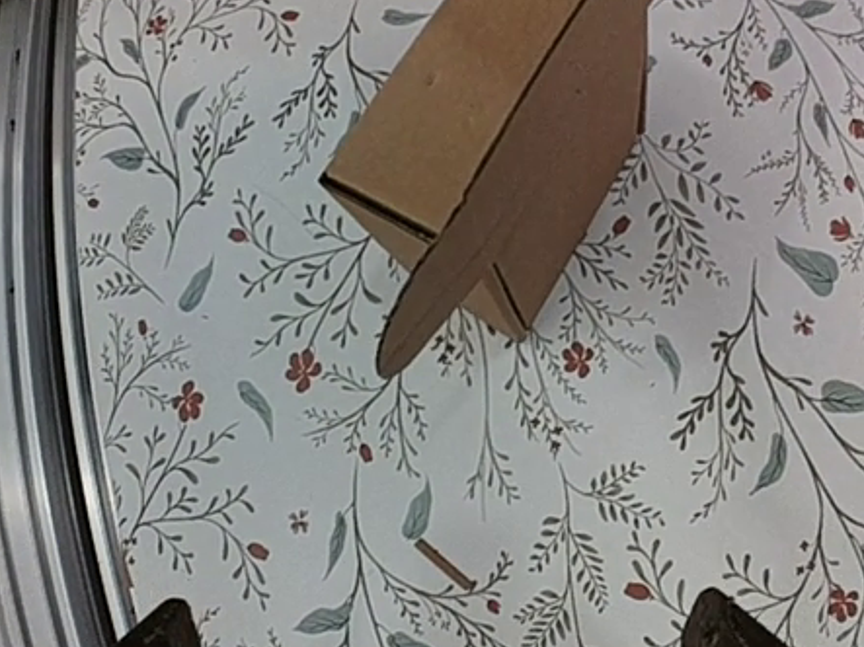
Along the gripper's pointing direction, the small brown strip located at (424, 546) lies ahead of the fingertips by 5.4 in.
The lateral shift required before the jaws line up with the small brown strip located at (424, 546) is 0.2 in left.
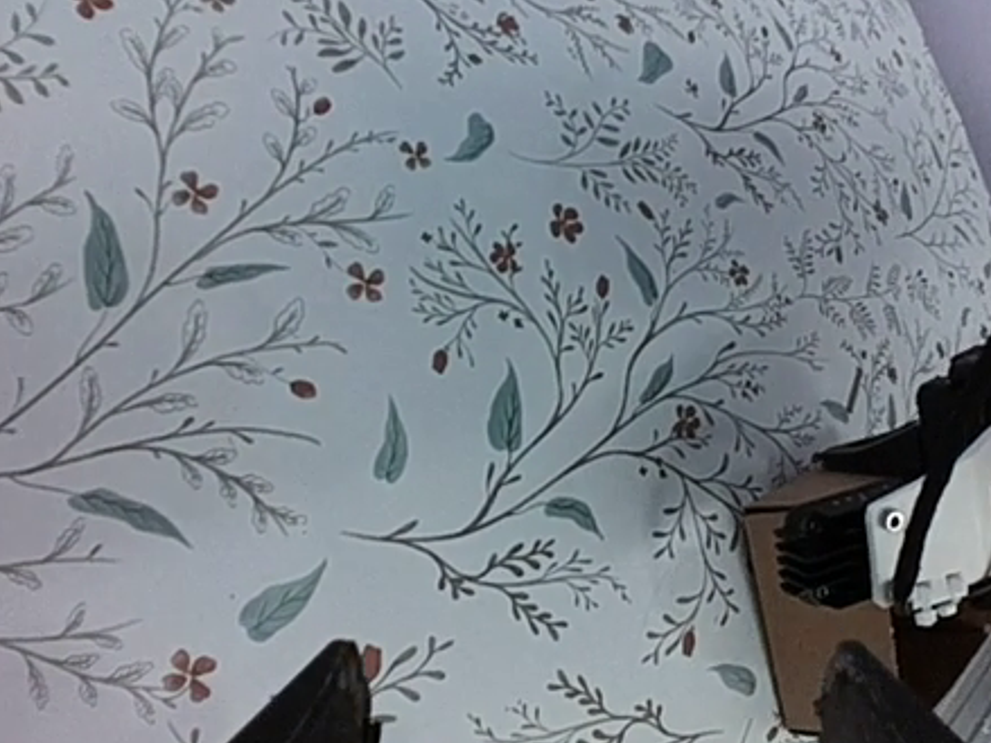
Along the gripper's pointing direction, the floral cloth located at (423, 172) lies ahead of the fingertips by 7.9 in.
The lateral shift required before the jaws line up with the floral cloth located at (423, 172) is 2.5 in left.
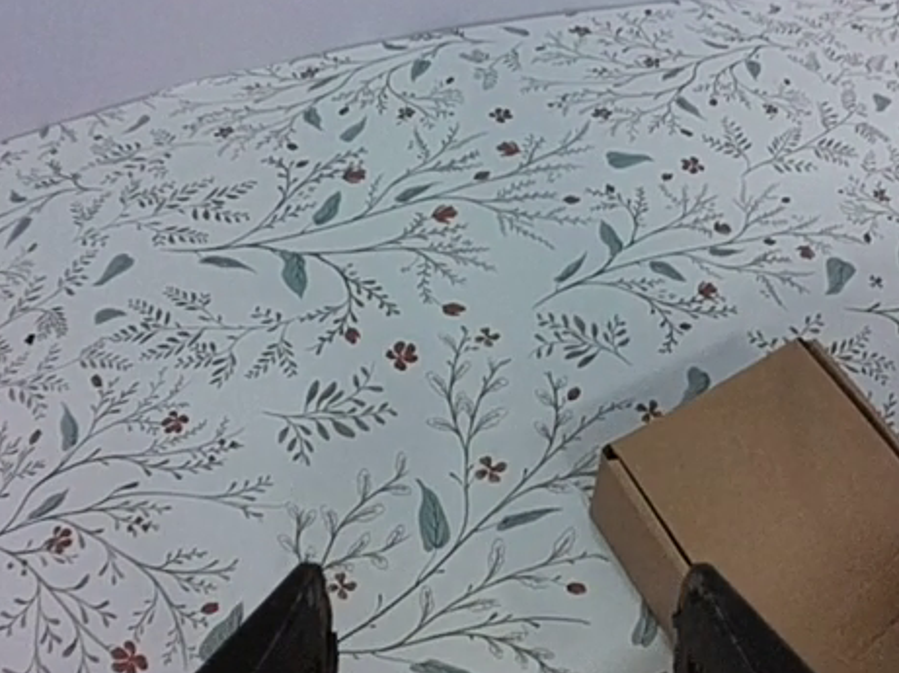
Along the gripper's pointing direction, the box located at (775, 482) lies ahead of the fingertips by 4.4 in.
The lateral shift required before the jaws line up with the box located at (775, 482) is 4.0 in right.
